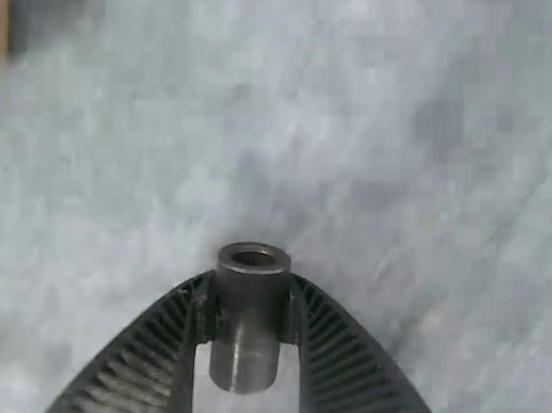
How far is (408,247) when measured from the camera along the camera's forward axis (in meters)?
0.13

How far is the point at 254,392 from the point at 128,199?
60 millimetres

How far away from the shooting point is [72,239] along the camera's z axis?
123 mm

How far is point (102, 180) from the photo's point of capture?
4.75 inches

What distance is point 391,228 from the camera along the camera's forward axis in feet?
0.42

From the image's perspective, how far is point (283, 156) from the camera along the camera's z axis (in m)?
0.12

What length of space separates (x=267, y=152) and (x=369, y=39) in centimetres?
3.9

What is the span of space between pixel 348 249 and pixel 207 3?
0.243ft

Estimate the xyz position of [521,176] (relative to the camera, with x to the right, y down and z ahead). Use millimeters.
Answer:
(68, -8, 127)

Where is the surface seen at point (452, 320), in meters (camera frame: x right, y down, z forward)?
(0.052, 0.033, 0.133)

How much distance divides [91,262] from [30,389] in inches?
1.62

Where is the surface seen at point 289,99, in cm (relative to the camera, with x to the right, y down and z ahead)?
(0.4, -2.8, 12.0)

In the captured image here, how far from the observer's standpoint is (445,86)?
121mm

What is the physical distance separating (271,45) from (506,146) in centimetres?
6.9

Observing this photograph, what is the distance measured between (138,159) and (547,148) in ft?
0.36

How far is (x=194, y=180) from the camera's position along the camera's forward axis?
0.12 meters

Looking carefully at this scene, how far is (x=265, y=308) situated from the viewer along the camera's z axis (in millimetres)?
109

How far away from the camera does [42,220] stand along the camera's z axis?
12.1 cm
